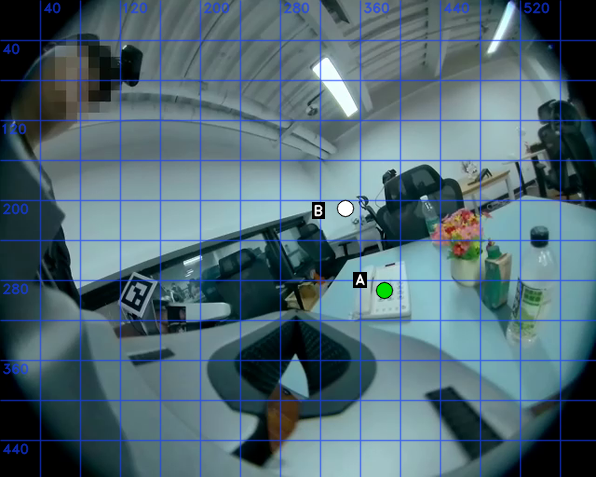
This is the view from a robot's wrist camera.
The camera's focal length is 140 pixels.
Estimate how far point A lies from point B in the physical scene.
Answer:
about 2.80 m
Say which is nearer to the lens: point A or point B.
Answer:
point A
